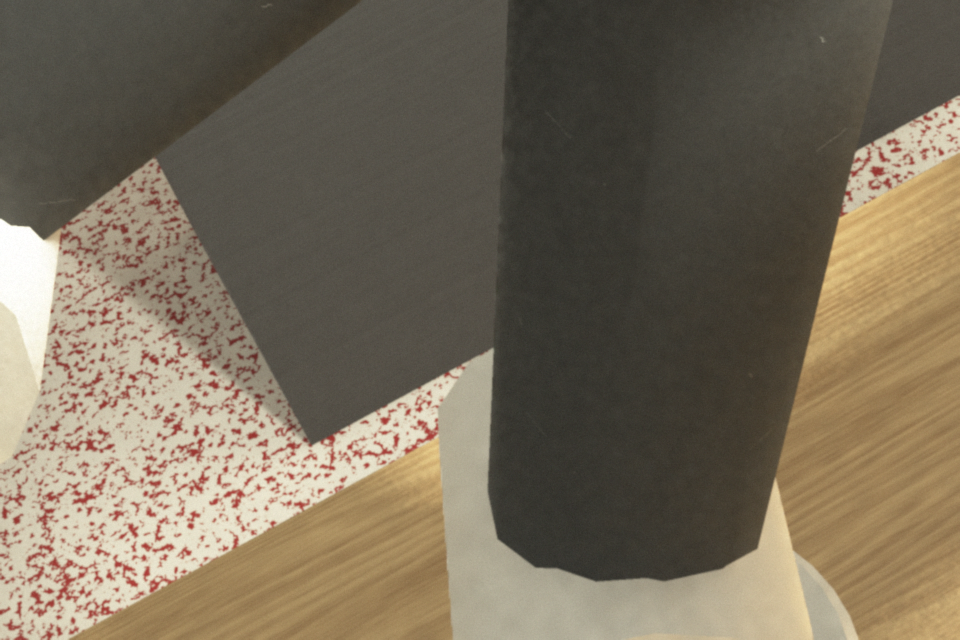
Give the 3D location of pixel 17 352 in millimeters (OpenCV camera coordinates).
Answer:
(-98, 7, 360)

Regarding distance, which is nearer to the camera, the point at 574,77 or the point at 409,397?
the point at 574,77

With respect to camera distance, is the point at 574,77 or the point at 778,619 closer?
the point at 574,77

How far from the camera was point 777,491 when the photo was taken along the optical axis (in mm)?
542

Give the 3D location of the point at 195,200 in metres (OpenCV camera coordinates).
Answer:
(-0.222, -0.093, 1.329)

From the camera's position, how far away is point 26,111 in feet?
1.097

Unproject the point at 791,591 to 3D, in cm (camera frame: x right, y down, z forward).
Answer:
(9.2, 8.0, 50.1)

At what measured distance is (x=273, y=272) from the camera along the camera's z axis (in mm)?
1409

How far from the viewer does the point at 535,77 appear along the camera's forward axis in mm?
369

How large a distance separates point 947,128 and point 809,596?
111.8 cm

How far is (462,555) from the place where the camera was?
518 millimetres

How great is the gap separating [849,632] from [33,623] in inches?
42.10

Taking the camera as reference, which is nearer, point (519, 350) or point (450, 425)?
point (519, 350)

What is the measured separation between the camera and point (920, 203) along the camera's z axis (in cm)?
75.4

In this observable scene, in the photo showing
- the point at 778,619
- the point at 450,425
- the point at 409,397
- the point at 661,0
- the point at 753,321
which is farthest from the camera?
the point at 409,397

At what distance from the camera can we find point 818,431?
0.688m

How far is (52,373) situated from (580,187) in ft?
4.627

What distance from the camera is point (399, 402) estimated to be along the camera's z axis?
1.573 m

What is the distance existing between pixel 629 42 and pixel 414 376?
4.031ft

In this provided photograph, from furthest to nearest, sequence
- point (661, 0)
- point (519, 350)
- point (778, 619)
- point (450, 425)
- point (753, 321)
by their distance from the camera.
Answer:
point (450, 425), point (778, 619), point (519, 350), point (753, 321), point (661, 0)

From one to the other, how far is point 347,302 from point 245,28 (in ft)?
3.748

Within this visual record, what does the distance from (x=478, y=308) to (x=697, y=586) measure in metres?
1.074

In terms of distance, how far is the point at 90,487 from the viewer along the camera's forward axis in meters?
1.597
